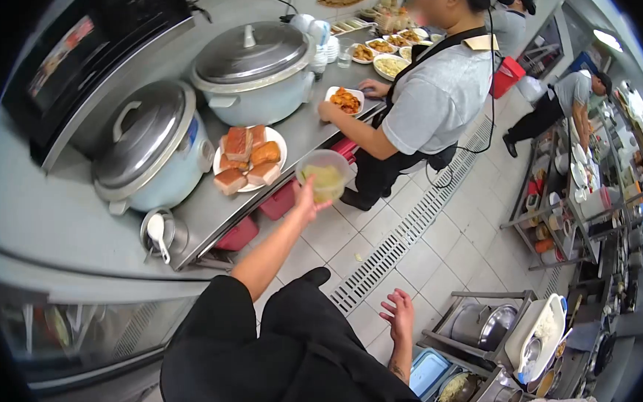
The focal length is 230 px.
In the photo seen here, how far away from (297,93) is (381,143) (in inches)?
14.43

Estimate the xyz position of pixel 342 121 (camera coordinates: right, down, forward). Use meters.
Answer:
(0.063, -0.248, 0.682)

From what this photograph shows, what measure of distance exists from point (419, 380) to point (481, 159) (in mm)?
1932

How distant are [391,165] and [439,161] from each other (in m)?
0.181

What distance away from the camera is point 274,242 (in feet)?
1.464

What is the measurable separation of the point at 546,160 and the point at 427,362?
212.0cm

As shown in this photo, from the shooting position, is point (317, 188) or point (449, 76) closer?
point (449, 76)

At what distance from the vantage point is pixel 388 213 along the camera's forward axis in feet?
5.140

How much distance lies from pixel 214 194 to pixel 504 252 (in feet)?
7.066

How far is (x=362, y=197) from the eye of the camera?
1160 millimetres

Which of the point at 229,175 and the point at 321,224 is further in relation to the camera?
the point at 321,224

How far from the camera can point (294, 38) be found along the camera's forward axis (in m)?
0.622

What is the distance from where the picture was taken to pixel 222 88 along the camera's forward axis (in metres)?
0.585

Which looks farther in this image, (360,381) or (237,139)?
(237,139)

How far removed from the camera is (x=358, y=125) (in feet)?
2.077

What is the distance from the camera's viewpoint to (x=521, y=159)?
5.601 ft

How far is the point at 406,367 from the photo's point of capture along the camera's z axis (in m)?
0.394

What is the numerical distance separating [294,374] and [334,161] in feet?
1.829

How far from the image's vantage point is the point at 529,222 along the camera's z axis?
119.0cm

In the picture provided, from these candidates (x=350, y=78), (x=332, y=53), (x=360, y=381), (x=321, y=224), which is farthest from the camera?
(x=321, y=224)

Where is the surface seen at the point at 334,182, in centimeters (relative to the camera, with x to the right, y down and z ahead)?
(3.7, -5.3, 64.3)

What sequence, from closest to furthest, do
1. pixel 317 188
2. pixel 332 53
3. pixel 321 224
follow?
pixel 317 188, pixel 332 53, pixel 321 224

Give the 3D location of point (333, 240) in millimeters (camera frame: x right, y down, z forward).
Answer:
(82, 263, 1498)
